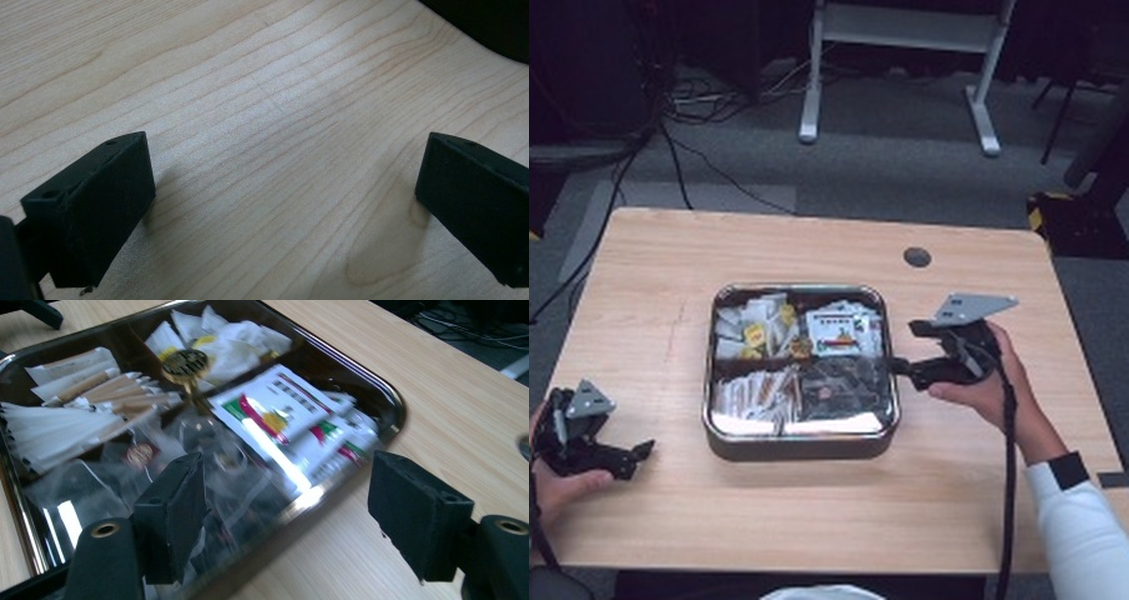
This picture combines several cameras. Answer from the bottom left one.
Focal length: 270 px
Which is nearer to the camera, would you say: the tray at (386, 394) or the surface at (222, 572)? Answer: surface at (222, 572)
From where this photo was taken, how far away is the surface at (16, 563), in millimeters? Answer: 188
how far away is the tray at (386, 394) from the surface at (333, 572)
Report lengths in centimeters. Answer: 14.2
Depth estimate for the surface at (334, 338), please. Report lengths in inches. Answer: 14.2
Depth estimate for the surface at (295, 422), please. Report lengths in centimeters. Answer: 20.8
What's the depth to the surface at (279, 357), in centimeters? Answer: 24.8
